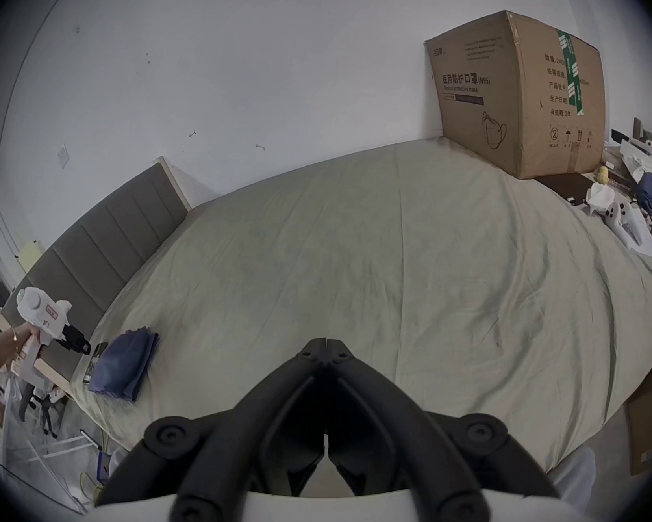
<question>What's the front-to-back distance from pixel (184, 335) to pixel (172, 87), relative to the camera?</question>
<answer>roughly 347 mm</answer>
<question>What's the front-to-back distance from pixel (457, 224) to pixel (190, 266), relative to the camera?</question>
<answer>roughly 199 mm</answer>
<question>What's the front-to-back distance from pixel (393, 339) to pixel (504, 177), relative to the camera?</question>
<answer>roughly 206 mm</answer>
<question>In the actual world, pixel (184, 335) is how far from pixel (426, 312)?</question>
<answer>roughly 456 mm</answer>
